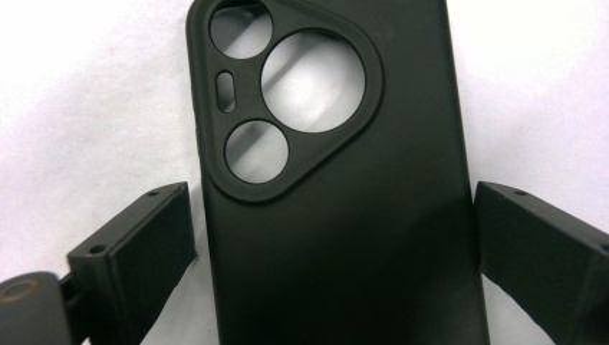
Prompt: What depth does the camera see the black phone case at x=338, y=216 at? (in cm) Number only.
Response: 8.1

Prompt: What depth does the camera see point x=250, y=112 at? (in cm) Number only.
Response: 9.0

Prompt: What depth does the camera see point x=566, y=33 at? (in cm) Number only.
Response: 9.7

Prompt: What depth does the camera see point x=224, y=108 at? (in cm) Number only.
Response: 9.4

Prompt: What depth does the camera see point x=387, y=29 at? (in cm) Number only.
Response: 8.8

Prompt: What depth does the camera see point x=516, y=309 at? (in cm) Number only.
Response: 8.9

